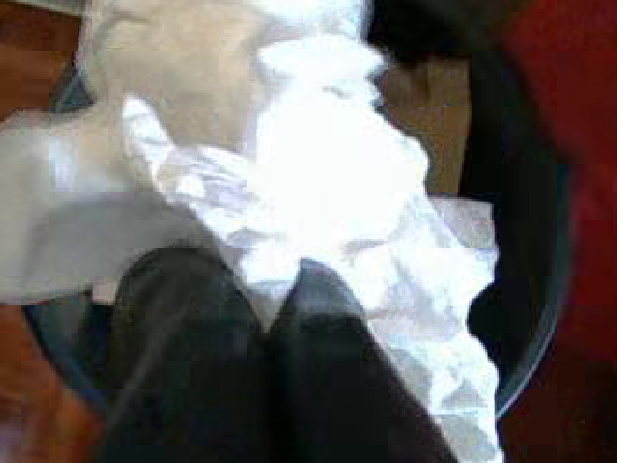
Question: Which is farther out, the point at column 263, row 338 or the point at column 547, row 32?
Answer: the point at column 547, row 32

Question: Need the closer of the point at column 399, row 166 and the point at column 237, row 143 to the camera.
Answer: the point at column 237, row 143

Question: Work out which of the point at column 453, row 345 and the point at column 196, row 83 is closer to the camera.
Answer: the point at column 196, row 83

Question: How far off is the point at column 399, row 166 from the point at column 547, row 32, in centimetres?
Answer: 24.8cm

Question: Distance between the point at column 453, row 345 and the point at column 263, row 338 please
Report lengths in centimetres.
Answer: 6.8cm

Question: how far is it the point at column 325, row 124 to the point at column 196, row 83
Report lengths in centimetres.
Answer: 2.1cm

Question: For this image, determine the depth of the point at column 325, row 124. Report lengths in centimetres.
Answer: 11.3cm

